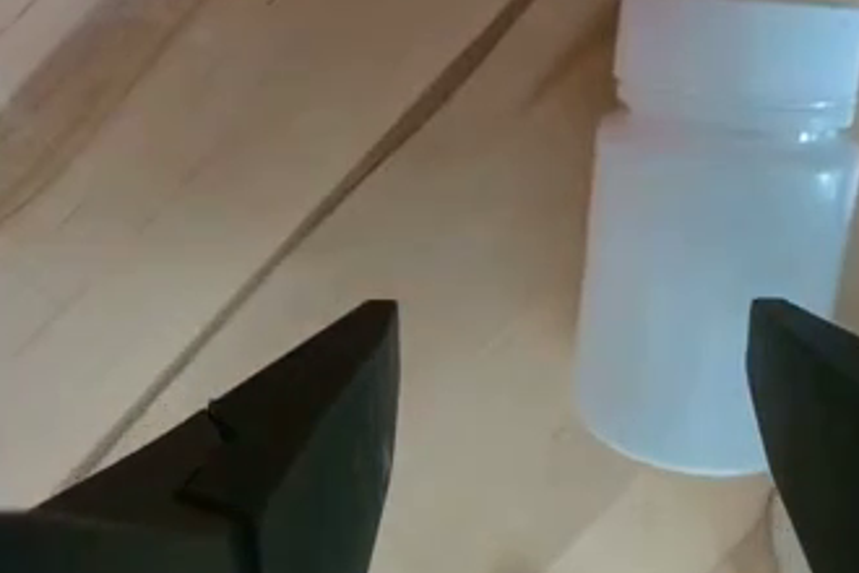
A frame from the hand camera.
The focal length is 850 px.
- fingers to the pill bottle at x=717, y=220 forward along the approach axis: 14mm
